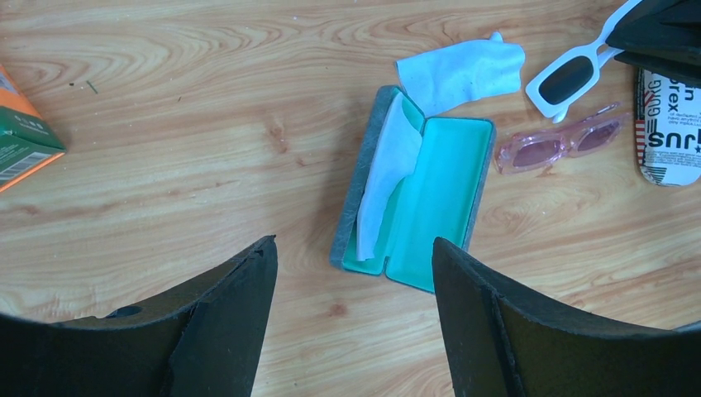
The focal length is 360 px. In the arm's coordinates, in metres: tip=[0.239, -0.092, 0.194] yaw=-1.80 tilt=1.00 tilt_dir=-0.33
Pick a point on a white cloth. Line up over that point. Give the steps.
White cloth: at (384, 174)
Going straight down, the gripper lands at: (321, 239)
Gap right in the image ≈ 0.050 m
Gap up in the image ≈ 0.056 m
Image right, in the arm's axes = (cos(yaw), sin(yaw)) = (cos(-1.80), sin(-1.80)) = (-0.227, -0.974)
Image up, in the arm's axes = (-sin(yaw), cos(yaw)) = (0.974, -0.227)
Move = gap right * image right + gap up * image up = 0.050 * (-0.227, -0.974) + 0.056 * (0.974, -0.227) = (0.043, -0.061) m
New position = tip + move = (0.239, -0.092) + (0.043, -0.061) = (0.282, -0.153) m
Distance to move = sqrt(0.043^2 + (-0.061)^2) = 0.075 m
Lined up already (within 0.02 m)? 0.075 >= 0.02, so no
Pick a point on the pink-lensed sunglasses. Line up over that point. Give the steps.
Pink-lensed sunglasses: at (562, 148)
Going straight down, the gripper lands at: (321, 239)
Gap right in the image ≈ 0.242 m
Gap up in the image ≈ 0.094 m
Image right, in the arm's axes = (cos(yaw), sin(yaw)) = (cos(-1.80), sin(-1.80)) = (-0.227, -0.974)
Image up, in the arm's axes = (-sin(yaw), cos(yaw)) = (0.974, -0.227)
Move = gap right * image right + gap up * image up = 0.242 * (-0.227, -0.974) + 0.094 * (0.974, -0.227) = (0.037, -0.257) m
New position = tip + move = (0.239, -0.092) + (0.037, -0.257) = (0.276, -0.349) m
Distance to move = sqrt(0.037^2 + (-0.257)^2) = 0.260 m
Lined up already (within 0.02 m)? 0.260 >= 0.02, so no
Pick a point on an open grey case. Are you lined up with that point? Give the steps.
Open grey case: at (450, 190)
Going straight down, the gripper lands at: (321, 239)
Gap right in the image ≈ 0.114 m
Gap up in the image ≈ 0.045 m
Image right, in the arm's axes = (cos(yaw), sin(yaw)) = (cos(-1.80), sin(-1.80)) = (-0.227, -0.974)
Image up, in the arm's axes = (-sin(yaw), cos(yaw)) = (0.974, -0.227)
Move = gap right * image right + gap up * image up = 0.114 * (-0.227, -0.974) + 0.045 * (0.974, -0.227) = (0.018, -0.121) m
New position = tip + move = (0.239, -0.092) + (0.018, -0.121) = (0.257, -0.213) m
Distance to move = sqrt(0.018^2 + (-0.121)^2) = 0.122 m
Lined up (within 0.02 m)? 0.122 >= 0.02, so no
